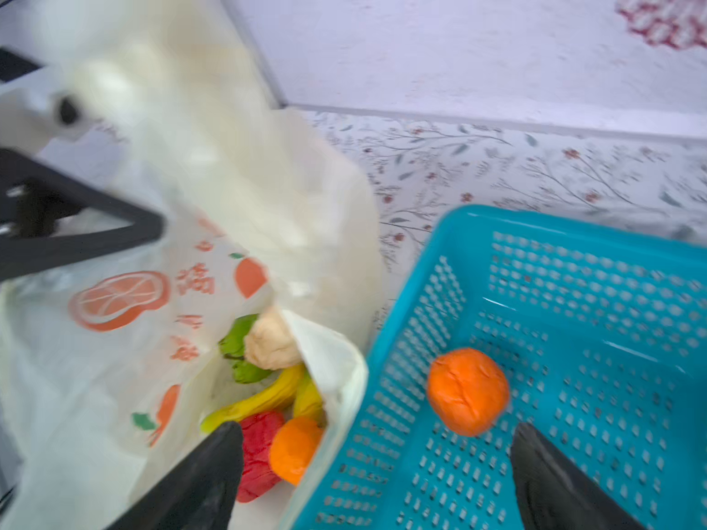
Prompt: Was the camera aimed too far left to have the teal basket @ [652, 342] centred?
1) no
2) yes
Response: 2) yes

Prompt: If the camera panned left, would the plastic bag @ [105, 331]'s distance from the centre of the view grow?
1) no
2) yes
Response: 1) no

